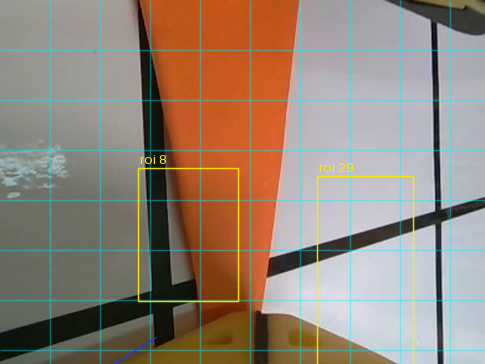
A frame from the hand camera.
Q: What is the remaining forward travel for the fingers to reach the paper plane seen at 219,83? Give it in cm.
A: Approximately 1.6 cm.
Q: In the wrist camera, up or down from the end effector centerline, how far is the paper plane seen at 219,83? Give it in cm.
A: Up by 4.5 cm.
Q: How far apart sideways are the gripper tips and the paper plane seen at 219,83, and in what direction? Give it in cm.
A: Left by 0.8 cm.
